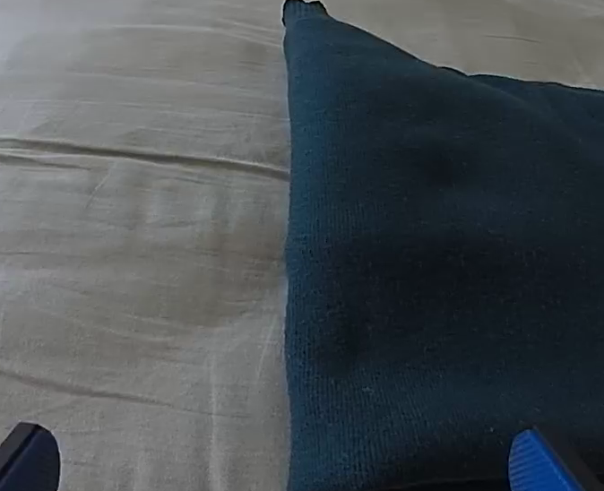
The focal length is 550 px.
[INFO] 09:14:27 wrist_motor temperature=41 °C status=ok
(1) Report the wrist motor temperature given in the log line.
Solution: The wrist motor temperature is 41 °C.
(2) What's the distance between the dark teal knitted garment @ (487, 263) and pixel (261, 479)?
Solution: 12.2 cm
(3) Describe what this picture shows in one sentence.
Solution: A dark teal piece of knit fabric lies on a wrinkled beige cloth surface, with the tips of a gripper visible at the bottom corners.
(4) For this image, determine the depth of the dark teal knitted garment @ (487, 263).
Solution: 21.5 cm
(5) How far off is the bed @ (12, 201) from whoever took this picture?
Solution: 26.0 cm
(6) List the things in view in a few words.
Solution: Dark teal fabric, beige cloth, gripper tips
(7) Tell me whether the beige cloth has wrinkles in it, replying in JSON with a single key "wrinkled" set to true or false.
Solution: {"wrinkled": true}
